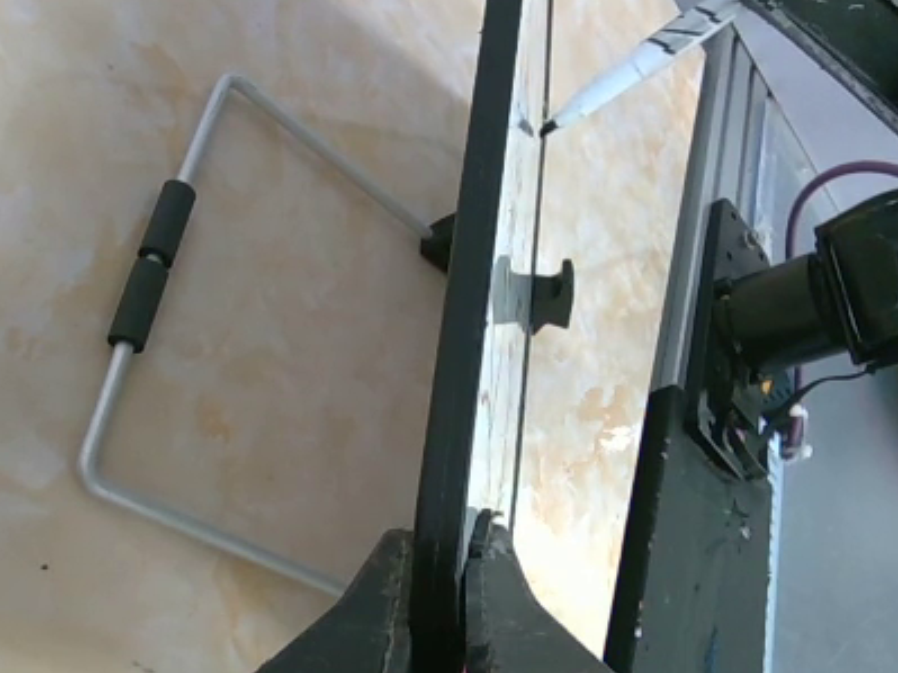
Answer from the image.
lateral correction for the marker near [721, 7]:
Right
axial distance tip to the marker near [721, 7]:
173 millimeters
